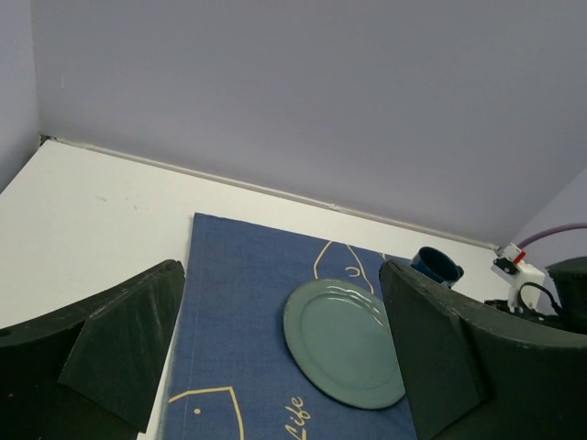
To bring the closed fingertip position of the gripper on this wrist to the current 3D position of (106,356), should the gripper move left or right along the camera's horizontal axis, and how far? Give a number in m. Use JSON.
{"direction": "left", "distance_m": 0.042}

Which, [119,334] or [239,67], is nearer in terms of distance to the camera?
[119,334]

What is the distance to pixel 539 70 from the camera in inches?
27.71

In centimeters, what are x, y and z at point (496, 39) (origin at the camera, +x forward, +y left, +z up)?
(65.7, -37.1, 34.3)

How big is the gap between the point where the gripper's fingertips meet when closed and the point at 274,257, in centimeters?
48.6

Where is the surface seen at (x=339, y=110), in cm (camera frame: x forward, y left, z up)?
(71.0, -8.7, 22.7)

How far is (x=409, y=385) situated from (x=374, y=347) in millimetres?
472

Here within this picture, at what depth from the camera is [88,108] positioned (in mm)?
653

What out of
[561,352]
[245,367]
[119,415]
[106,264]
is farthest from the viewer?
[106,264]

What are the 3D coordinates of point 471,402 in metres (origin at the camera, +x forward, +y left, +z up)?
(0.075, -0.037, -0.038)

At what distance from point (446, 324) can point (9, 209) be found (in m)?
0.613

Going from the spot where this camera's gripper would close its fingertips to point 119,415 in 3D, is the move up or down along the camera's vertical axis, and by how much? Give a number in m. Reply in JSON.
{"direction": "down", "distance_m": 0.036}

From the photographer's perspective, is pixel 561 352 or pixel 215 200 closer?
pixel 561 352

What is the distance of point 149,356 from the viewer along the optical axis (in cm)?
11.7

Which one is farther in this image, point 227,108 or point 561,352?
point 227,108

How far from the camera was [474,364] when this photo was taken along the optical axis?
7.4cm

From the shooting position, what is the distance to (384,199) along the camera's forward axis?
0.865 metres

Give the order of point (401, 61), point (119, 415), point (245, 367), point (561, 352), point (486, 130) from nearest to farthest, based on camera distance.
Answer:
point (561, 352), point (119, 415), point (245, 367), point (401, 61), point (486, 130)

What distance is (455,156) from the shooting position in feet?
2.661

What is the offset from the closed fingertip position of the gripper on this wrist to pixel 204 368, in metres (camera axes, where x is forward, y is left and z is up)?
(0.288, 0.107, -0.159)

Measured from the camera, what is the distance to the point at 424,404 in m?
0.103

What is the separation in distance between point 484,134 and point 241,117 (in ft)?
1.732

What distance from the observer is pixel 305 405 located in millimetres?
450

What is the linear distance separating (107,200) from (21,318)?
241 mm

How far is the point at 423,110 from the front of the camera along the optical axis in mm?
731

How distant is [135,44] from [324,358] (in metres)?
0.590

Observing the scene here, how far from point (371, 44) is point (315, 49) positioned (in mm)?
103
